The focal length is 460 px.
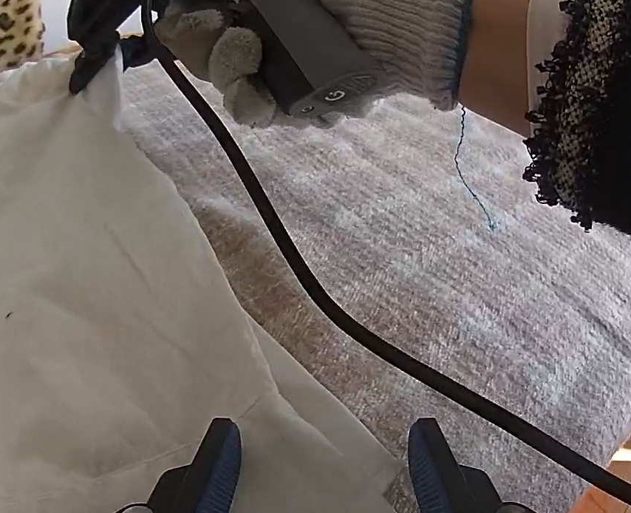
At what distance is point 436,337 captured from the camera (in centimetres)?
22.1

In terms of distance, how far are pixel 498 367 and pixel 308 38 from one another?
178mm

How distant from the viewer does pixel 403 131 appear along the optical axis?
357mm

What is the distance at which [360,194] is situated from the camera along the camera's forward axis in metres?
0.29

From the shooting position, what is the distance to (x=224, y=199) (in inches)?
10.64

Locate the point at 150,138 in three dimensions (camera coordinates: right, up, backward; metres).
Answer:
(-0.117, 0.087, -0.304)

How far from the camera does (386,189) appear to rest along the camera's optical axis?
303mm

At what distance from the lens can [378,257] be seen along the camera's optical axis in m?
0.26

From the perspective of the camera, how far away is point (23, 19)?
389 mm

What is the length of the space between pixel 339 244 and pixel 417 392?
99 mm

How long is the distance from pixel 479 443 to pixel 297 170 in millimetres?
203

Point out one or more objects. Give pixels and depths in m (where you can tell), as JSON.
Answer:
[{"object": "plaid blanket", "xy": [408, 236], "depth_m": 0.273}, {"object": "black cable", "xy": [304, 280]}]

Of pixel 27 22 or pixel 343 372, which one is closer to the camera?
pixel 343 372

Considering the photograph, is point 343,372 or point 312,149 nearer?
point 343,372

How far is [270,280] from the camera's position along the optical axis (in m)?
0.23

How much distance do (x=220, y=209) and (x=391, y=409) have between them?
5.94 inches

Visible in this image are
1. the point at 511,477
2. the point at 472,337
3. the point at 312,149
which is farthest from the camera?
the point at 312,149

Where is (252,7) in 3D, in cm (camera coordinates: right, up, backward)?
(-2.3, 9.3, -15.0)
